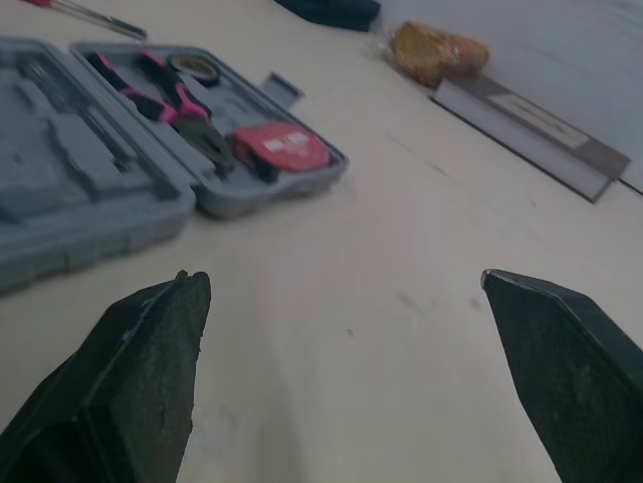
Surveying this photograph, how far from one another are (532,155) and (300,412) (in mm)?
495

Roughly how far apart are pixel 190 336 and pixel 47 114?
0.738ft

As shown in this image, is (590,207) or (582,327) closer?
(582,327)

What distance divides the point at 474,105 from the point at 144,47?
1.404ft

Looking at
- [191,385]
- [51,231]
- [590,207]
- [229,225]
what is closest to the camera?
[191,385]

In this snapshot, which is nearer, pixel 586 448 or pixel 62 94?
pixel 586 448

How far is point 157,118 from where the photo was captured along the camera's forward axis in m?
0.255

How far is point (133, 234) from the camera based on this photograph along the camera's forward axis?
0.180m

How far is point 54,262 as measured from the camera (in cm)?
15.9

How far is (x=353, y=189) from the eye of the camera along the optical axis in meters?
0.309

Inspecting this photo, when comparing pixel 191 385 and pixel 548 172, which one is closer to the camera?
pixel 191 385

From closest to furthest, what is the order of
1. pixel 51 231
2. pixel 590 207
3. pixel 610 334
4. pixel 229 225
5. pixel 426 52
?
pixel 610 334 → pixel 51 231 → pixel 229 225 → pixel 590 207 → pixel 426 52

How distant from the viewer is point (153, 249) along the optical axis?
0.196 meters

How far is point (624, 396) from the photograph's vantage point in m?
0.057

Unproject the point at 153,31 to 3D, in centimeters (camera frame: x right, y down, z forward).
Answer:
(-18.0, -21.9, 41.1)

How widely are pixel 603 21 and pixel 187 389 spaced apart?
77.2cm

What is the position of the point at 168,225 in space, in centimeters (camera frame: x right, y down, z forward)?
(-7.7, -0.7, 19.3)

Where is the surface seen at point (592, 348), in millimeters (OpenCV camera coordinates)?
(43, 17, 62)

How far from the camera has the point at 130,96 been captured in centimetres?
26.6

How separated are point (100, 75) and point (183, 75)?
6.6cm

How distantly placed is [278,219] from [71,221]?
11.1 centimetres

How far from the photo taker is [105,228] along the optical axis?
17.0cm

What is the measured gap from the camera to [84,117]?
9.45 inches
